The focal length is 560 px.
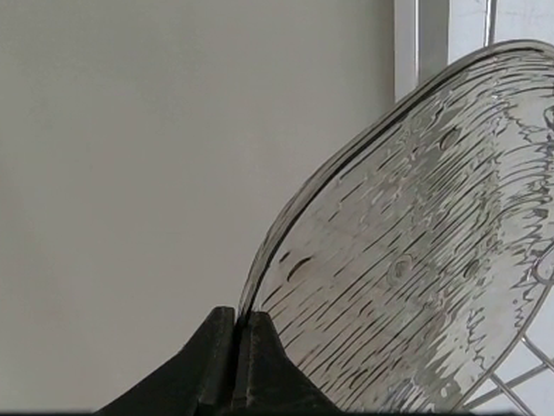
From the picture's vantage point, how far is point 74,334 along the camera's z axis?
1.556ft

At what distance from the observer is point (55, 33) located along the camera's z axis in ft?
1.208

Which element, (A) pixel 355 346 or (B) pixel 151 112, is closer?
(A) pixel 355 346

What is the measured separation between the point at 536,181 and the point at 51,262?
1.196 ft

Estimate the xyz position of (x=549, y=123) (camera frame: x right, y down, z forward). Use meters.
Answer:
(0.093, -0.029, 0.194)

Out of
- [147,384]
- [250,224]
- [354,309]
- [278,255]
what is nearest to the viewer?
[147,384]

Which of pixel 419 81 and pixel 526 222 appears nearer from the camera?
pixel 526 222

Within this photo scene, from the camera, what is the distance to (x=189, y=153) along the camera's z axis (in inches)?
17.30

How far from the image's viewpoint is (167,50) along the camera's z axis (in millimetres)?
400

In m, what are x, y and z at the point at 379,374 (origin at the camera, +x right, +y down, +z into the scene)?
(0.036, 0.059, 0.191)

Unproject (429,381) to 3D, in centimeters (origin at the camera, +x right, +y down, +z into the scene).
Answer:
(5.8, 6.6, 20.8)

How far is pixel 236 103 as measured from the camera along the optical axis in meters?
0.435

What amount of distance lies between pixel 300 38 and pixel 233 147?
0.097 meters

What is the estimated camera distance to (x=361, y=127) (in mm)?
487

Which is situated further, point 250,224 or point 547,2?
point 250,224

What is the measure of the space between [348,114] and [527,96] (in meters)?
0.297

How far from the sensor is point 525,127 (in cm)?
18.8

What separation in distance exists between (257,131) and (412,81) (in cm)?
12.7

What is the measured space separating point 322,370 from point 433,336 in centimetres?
5.1

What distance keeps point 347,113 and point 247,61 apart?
10.0cm

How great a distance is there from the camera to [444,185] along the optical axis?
0.176 metres

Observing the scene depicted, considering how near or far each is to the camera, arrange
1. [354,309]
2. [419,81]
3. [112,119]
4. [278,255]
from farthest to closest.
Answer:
1. [419,81]
2. [112,119]
3. [354,309]
4. [278,255]

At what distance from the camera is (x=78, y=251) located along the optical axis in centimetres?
44.1
